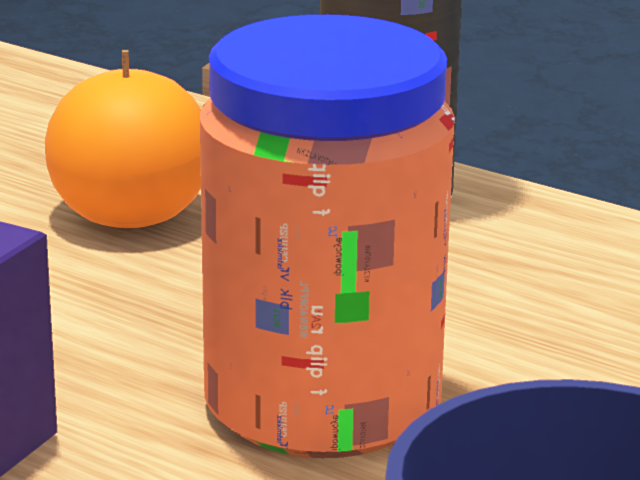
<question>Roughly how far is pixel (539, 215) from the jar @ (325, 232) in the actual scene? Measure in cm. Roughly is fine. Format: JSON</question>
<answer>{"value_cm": 22}</answer>
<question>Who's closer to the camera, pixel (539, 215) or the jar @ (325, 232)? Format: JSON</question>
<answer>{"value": "jar @ (325, 232)"}</answer>
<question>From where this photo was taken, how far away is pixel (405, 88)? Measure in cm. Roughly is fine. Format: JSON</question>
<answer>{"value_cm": 52}</answer>
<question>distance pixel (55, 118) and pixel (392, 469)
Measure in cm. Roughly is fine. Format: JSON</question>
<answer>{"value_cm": 37}</answer>
